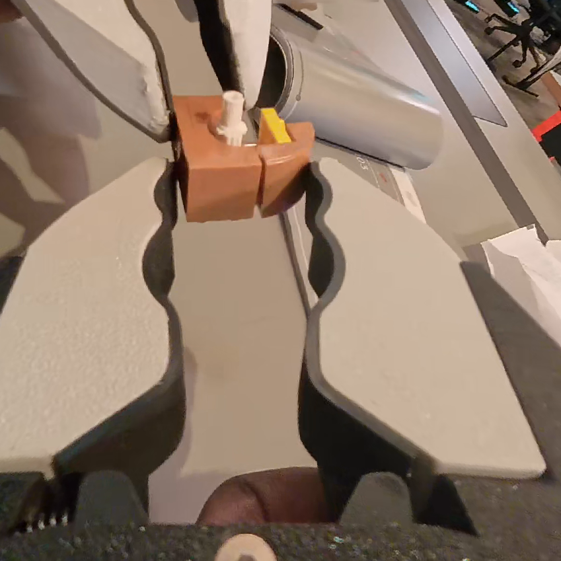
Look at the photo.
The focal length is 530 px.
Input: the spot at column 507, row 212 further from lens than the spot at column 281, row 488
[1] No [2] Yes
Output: [2] Yes
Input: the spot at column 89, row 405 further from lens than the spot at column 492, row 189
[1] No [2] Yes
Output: [1] No
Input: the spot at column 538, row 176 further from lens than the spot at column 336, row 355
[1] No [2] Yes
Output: [2] Yes
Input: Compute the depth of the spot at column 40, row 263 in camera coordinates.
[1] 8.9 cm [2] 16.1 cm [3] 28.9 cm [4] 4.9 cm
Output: [1] 8.9 cm
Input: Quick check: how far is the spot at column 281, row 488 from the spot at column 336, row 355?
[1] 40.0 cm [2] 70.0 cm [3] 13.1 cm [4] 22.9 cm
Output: [3] 13.1 cm
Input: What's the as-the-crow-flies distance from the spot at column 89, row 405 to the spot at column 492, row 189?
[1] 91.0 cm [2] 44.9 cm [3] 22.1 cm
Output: [2] 44.9 cm
